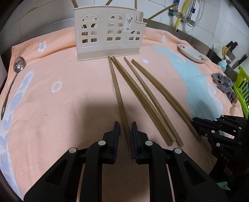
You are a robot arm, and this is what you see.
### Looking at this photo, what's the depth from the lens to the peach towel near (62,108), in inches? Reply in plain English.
The distance between the lens and the peach towel near (62,108) is 5.0 in.

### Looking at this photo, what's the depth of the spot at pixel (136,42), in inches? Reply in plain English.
The distance between the lens and the spot at pixel (136,42) is 9.5 in.

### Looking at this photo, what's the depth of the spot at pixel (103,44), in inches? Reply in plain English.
The distance between the lens and the spot at pixel (103,44) is 8.2 in.

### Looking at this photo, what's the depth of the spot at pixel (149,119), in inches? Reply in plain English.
The distance between the lens and the spot at pixel (149,119) is 5.5 in.

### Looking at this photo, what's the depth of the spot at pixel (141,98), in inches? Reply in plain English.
The distance between the lens and the spot at pixel (141,98) is 6.4 in.

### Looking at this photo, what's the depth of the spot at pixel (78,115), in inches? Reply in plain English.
The distance between the lens and the spot at pixel (78,115) is 5.0 in.

